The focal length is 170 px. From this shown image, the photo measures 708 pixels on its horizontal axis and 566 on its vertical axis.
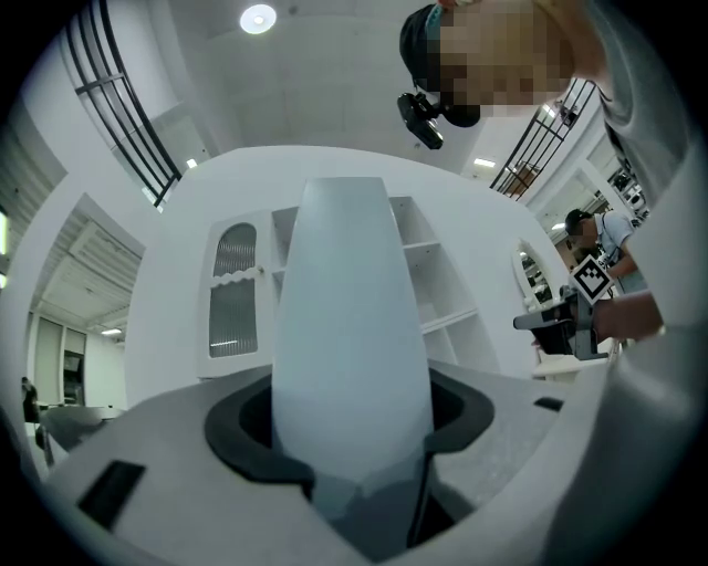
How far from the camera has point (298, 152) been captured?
1.418 m

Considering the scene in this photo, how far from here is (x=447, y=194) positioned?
1.238 metres

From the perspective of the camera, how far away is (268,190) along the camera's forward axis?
3.592 feet

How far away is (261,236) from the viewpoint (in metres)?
0.592

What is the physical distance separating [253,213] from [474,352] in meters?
1.103

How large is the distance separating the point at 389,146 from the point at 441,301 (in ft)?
16.743

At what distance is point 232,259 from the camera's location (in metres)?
0.547

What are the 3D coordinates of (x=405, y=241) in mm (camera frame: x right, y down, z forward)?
(302, -227, 934)

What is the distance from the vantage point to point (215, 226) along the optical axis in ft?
1.990

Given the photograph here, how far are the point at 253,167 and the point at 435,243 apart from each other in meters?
1.707

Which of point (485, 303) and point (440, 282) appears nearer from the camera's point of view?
point (440, 282)

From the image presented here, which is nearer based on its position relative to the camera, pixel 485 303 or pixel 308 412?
pixel 308 412

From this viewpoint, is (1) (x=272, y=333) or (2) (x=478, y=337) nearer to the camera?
(1) (x=272, y=333)

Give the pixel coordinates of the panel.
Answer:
(349,321)

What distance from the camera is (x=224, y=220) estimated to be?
0.620 m

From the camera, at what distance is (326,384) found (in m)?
0.068

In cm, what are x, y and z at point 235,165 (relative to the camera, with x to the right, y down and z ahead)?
(-123.4, -120.3, 131.5)

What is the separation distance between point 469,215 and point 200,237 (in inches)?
78.74
